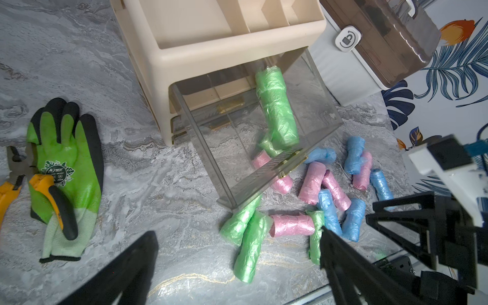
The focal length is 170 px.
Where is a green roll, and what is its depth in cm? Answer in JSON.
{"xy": [261, 221], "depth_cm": 34.1}
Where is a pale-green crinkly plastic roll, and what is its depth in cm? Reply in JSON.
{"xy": [270, 81], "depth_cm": 22.8}
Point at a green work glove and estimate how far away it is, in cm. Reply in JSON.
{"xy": [65, 138], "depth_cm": 28.1}
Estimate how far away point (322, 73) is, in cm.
53.5
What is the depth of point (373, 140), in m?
0.58
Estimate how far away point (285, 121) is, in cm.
22.7
